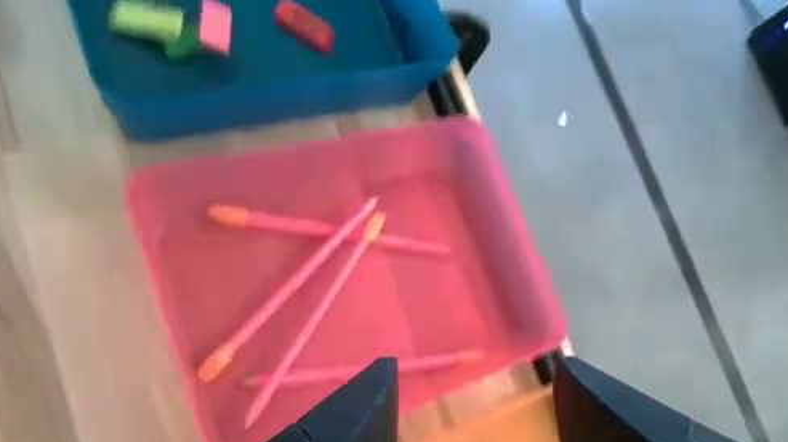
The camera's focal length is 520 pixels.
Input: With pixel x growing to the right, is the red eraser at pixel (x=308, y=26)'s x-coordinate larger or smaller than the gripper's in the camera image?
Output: Smaller.
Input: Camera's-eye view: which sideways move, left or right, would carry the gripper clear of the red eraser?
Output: Right.
